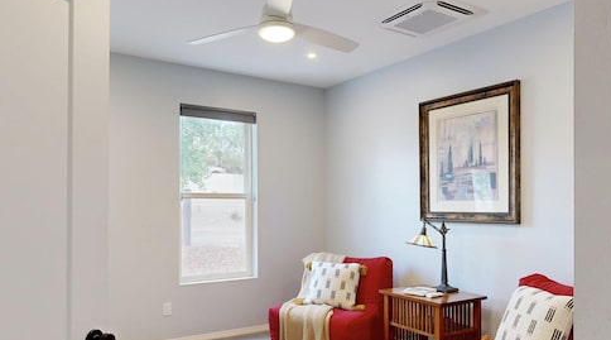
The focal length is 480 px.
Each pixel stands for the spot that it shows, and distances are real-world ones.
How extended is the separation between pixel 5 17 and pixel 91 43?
262 mm

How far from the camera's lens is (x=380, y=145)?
176 inches

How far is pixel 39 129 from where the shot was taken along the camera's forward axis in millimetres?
1166

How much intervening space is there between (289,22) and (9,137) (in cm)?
172

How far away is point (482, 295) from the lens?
3461 millimetres

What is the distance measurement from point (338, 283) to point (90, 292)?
2.83 m

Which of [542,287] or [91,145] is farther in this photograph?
[542,287]

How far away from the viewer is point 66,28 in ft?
4.14

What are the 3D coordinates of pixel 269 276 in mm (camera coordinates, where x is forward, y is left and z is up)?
(4763, 362, -1070)

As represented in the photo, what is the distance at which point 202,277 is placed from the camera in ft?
14.8

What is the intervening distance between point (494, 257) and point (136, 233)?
291 cm

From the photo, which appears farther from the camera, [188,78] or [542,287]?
[188,78]

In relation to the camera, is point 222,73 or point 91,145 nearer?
point 91,145

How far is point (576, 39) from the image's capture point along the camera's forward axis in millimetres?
877

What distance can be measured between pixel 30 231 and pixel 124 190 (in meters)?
3.08

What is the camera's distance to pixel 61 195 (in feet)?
4.00

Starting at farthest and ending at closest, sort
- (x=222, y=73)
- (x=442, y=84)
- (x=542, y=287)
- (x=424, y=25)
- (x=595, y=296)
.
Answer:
(x=222, y=73)
(x=442, y=84)
(x=424, y=25)
(x=542, y=287)
(x=595, y=296)

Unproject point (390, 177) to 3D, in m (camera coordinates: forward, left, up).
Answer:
(4.34, -0.78, -0.07)

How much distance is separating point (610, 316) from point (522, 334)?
1.89m

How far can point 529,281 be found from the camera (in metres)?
2.86

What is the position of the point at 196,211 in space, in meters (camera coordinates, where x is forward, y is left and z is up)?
(4.52, 1.03, -0.40)

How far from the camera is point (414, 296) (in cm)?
336

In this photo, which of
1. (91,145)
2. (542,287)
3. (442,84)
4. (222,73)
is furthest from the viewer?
(222,73)
